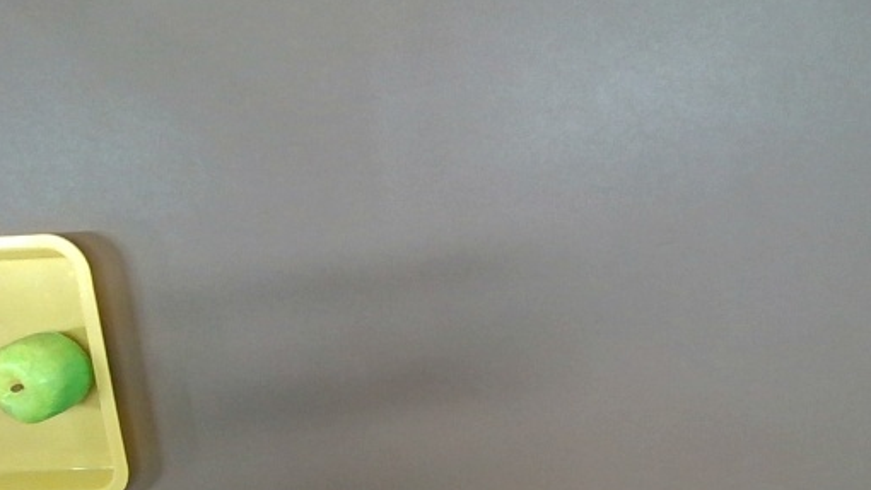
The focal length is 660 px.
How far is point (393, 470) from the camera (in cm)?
65.2
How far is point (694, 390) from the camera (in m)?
0.621
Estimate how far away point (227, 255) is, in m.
0.610
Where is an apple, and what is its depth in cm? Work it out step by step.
Location: (38, 376)
Opposite edges: (19, 339), (57, 415)
Apparent size = √((57 − 19)² + (415 − 339)²) = 85 px
Actual size ≈ 7.5 cm
Depth = focal length × actual size ÷ apparent size = 660 × 7.5 ÷ 85 = 58.2 cm
